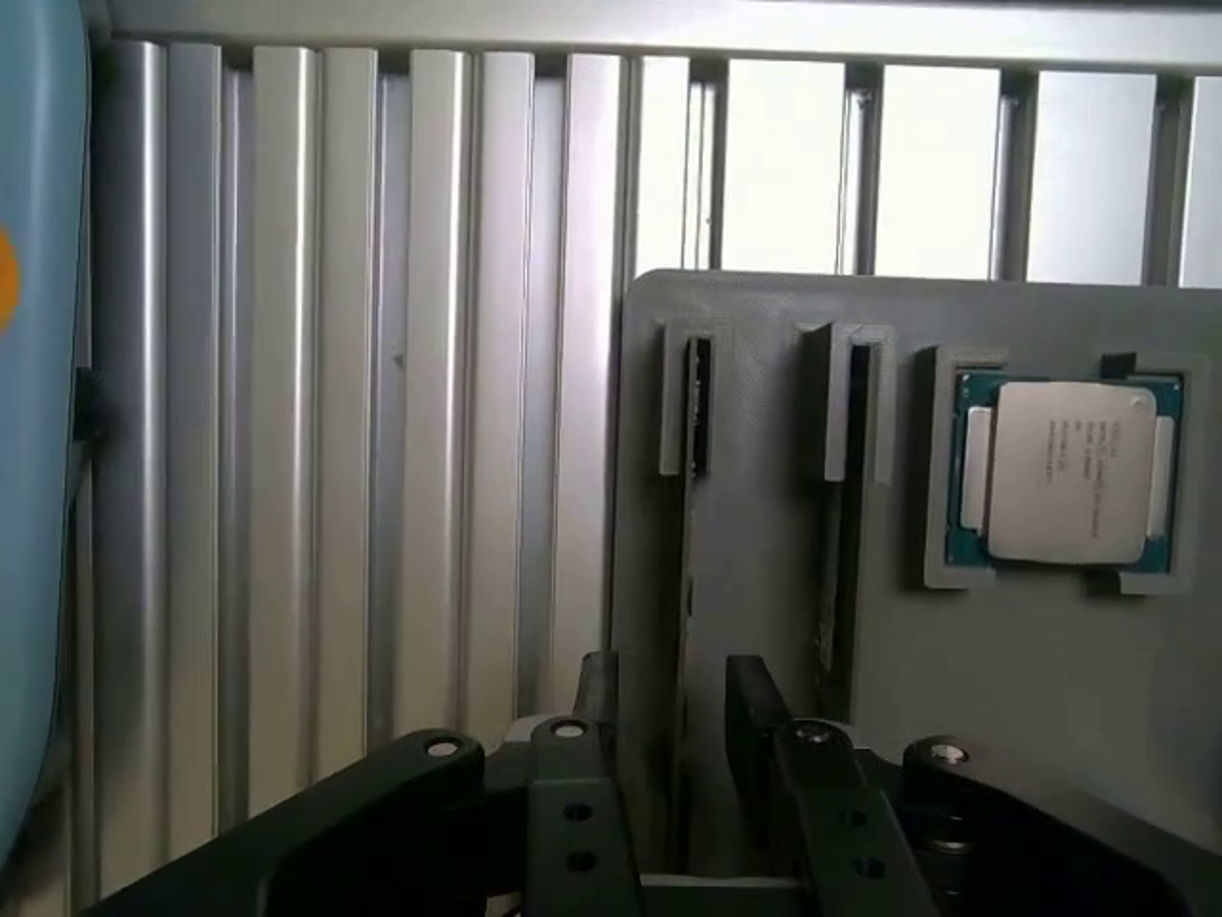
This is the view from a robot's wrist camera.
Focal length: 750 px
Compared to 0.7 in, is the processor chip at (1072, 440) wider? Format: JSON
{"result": true}
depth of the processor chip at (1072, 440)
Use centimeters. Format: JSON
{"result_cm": 17.3}
